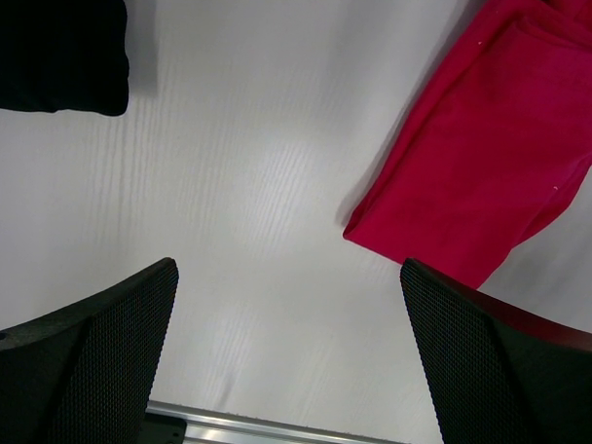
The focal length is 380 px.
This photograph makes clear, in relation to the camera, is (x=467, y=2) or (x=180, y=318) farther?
(x=180, y=318)

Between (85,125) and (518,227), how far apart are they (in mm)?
341

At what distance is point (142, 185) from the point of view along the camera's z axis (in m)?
0.30

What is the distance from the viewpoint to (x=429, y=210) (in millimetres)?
300

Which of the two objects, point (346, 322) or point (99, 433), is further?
point (346, 322)

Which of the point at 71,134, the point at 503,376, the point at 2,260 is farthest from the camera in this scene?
the point at 2,260

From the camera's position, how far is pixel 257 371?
0.40 meters

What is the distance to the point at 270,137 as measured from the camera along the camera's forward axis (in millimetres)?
290

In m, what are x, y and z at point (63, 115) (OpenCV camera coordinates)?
(-0.170, -0.078, 0.277)

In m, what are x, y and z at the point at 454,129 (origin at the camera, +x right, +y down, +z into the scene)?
(0.116, -0.067, 0.279)

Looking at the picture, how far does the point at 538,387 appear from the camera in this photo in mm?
70

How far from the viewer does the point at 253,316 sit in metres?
0.36

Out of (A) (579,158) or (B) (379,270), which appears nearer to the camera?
(A) (579,158)

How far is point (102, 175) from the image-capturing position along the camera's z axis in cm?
29.8

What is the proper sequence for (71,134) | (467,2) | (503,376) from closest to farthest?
(503,376), (467,2), (71,134)

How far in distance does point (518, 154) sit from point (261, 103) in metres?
0.19

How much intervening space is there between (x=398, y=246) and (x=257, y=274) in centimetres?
12.5

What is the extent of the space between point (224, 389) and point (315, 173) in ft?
0.85

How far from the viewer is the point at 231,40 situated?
0.853ft

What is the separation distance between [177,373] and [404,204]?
0.29m

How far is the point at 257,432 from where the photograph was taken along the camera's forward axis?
0.44 m

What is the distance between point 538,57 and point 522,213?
0.12 metres

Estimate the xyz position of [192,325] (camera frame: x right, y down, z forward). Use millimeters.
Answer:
(-100, 100, 367)
